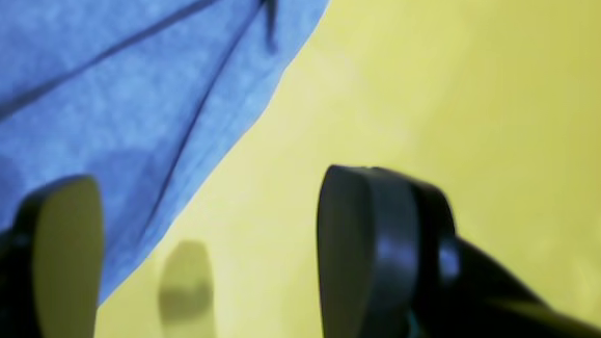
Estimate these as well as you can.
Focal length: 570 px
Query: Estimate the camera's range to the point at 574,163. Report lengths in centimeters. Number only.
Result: 29.3
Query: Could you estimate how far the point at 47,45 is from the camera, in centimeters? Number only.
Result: 19.7
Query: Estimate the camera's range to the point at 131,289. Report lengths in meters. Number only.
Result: 0.210
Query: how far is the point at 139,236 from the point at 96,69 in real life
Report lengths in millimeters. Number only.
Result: 65
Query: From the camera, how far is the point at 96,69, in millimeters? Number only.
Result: 209
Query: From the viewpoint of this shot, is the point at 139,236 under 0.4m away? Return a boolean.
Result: True
